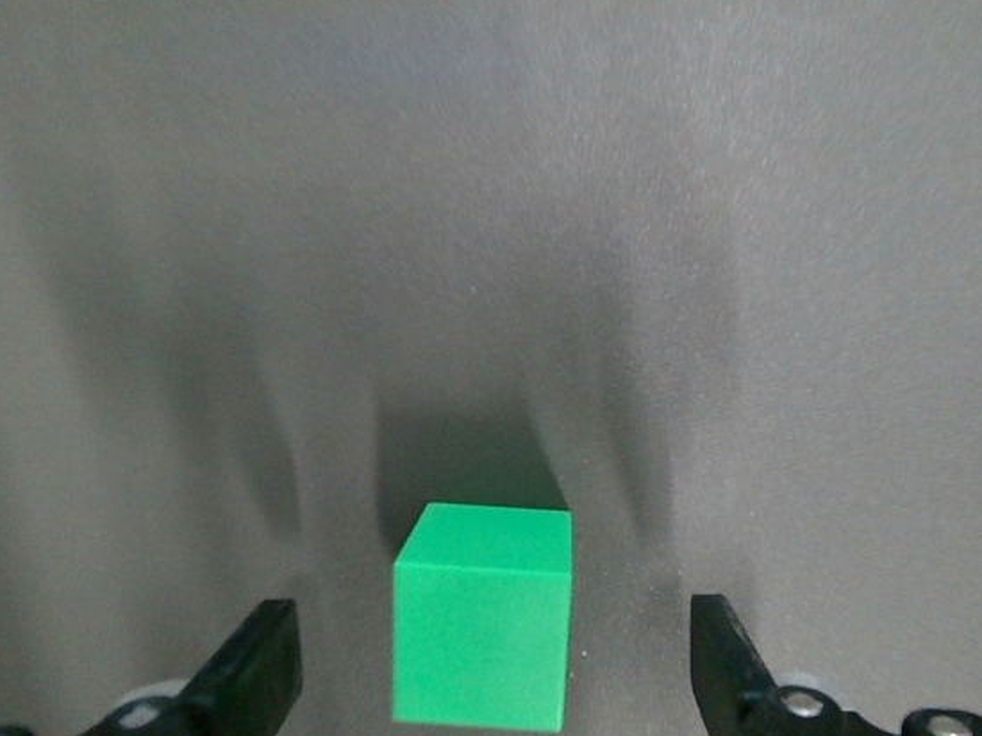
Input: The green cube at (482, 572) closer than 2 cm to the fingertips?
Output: no
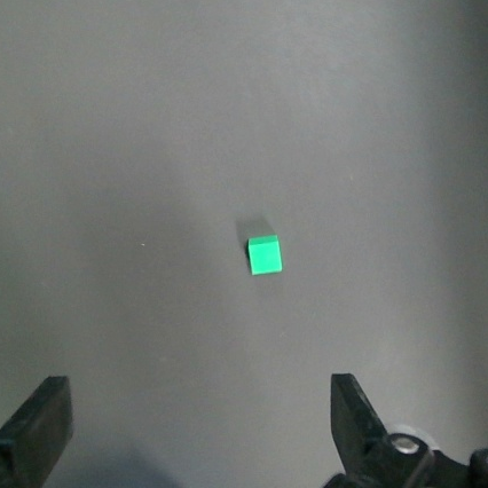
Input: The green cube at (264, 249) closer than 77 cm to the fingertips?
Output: yes
